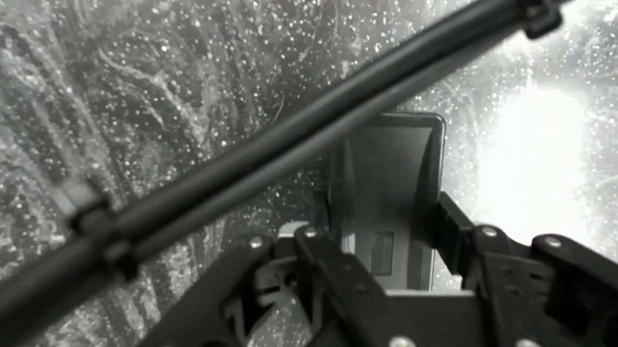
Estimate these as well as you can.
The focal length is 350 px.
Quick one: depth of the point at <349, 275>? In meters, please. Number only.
0.093
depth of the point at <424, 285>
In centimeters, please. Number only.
15.6
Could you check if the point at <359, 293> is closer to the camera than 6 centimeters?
nope
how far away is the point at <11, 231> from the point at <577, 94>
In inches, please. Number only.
11.3
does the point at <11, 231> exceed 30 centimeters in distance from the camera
nope
